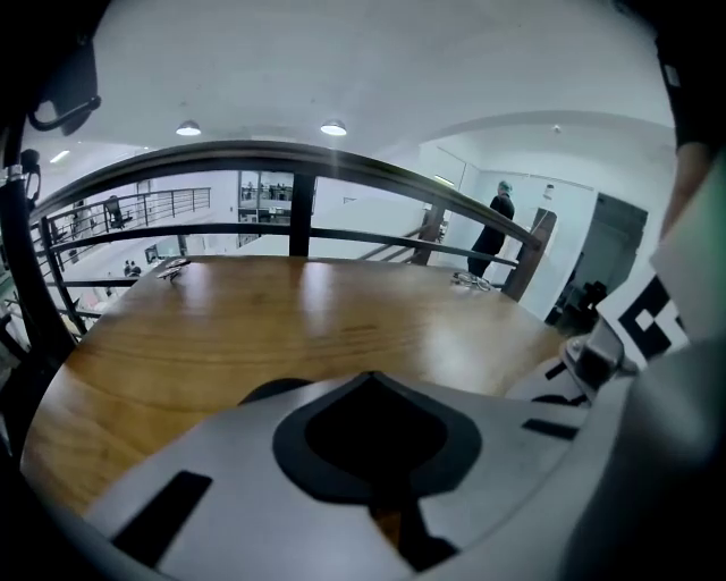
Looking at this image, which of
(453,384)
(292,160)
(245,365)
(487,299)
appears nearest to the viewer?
(245,365)

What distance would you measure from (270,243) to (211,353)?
1951mm

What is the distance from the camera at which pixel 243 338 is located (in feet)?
0.572

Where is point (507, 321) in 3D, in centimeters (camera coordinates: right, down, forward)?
(33.4, 7.7, 33.1)

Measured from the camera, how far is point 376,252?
2.206 meters

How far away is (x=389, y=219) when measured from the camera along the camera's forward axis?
213.0 centimetres

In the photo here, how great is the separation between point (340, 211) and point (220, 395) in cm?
207.2

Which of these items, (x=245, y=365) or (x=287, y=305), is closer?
(x=245, y=365)

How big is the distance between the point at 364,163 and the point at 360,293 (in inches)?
14.28

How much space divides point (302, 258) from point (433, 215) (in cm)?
229.1

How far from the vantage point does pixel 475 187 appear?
330.6cm

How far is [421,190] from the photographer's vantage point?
49.4 cm

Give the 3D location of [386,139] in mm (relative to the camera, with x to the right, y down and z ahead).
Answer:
(480, -3446, 3173)

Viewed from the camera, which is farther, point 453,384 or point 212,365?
point 453,384

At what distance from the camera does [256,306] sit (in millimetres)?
228

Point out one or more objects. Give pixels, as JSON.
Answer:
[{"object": "case", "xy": [271, 388]}]

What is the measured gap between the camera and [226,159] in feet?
0.953

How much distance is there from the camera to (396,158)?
334.6cm
